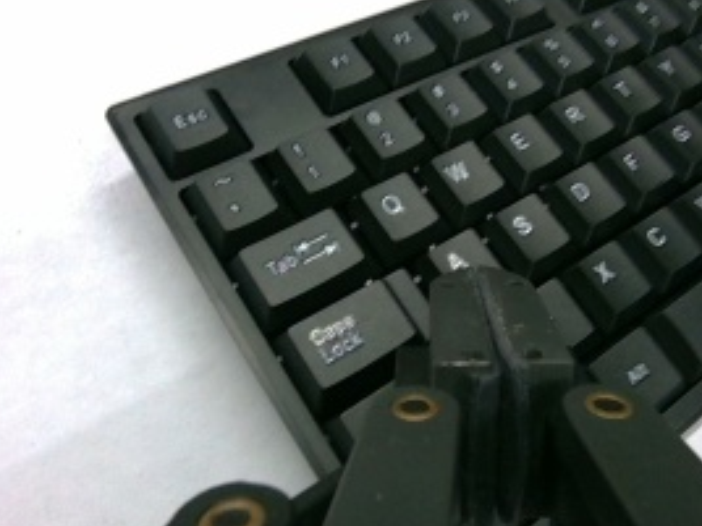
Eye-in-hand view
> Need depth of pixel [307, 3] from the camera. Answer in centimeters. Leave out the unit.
18.1
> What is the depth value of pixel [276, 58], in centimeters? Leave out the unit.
14.3
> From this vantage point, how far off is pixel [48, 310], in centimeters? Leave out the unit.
13.0
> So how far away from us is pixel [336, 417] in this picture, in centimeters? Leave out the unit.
10.7
